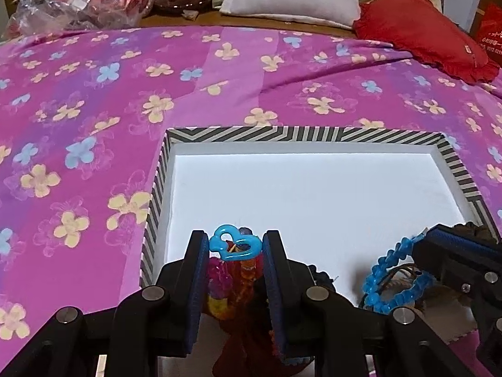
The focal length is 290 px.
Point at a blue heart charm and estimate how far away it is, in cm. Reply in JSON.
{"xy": [217, 244], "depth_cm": 12.7}
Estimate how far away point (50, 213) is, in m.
0.239
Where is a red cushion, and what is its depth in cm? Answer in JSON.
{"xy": [400, 17], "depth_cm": 57.9}
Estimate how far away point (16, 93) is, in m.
0.384
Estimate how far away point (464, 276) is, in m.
0.090
